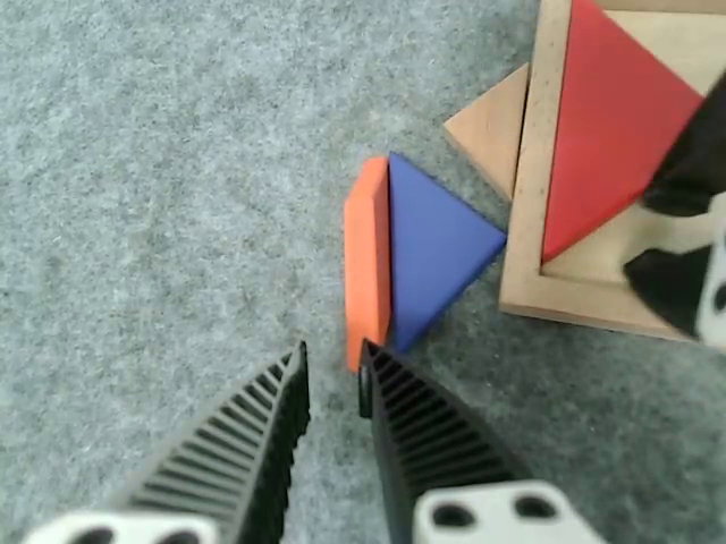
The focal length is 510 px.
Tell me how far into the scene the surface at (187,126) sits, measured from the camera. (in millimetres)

185 mm.

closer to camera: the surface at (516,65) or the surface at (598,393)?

The surface at (598,393).

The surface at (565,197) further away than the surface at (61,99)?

No.

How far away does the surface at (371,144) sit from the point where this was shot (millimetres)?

170 mm.

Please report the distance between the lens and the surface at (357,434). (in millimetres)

155 mm.

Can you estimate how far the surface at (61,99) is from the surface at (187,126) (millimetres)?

62 mm.

